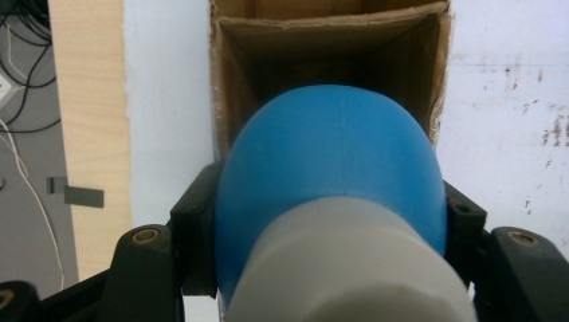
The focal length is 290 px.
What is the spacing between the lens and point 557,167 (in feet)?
0.959

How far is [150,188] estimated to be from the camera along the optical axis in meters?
0.325

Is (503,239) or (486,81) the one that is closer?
(503,239)

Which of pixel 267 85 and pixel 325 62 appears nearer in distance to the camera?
pixel 325 62

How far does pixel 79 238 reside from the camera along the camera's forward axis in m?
0.347

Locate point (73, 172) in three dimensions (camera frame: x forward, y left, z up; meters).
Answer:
(0.331, 0.242, -0.012)

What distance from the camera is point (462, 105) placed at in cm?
28.6

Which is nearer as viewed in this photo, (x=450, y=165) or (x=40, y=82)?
(x=450, y=165)

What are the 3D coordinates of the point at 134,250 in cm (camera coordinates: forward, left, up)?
(6.4, 3.3, -2.0)

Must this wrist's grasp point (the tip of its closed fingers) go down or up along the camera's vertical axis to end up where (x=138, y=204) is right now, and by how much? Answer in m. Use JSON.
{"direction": "down", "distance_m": 0.042}

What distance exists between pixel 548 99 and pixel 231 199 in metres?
0.348

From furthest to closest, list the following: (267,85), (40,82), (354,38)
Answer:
(40,82), (267,85), (354,38)

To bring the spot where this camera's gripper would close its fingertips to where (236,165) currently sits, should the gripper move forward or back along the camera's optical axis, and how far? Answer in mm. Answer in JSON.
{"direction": "back", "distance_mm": 36}

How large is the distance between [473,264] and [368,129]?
46 mm

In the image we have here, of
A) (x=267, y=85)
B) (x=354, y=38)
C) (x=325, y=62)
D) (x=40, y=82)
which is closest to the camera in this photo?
(x=354, y=38)

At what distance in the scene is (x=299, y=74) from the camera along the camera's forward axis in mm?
287

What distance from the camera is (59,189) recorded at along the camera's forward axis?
35.5 centimetres

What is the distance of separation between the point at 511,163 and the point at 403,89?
0.216m

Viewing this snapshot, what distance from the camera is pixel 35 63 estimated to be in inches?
39.86

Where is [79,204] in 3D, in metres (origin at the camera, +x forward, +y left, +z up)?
(0.338, 0.239, -0.050)

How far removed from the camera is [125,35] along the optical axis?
11.48 inches

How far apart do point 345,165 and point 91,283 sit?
0.213 feet

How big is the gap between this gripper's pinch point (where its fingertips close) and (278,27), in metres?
0.067

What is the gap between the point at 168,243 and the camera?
0.067m

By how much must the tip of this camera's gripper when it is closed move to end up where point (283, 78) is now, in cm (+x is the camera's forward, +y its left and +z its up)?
(17.5, 1.0, 9.0)

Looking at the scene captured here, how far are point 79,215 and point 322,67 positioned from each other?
0.324m

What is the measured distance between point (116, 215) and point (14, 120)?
1.084 meters
